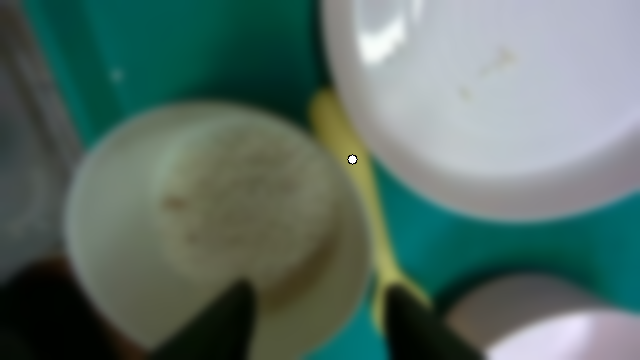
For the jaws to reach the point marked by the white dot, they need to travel 0.016m to the right, 0.012m up and 0.077m forward.
